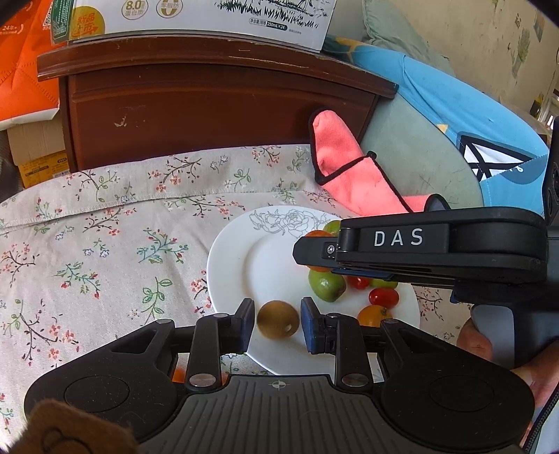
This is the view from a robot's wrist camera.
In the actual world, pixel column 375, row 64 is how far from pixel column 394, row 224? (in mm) approx. 441 mm
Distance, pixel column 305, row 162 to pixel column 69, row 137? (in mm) approx. 321 mm
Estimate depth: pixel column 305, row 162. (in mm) approx. 368 mm
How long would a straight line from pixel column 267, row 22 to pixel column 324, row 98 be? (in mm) approx. 137 mm
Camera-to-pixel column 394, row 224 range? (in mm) approx. 92 mm
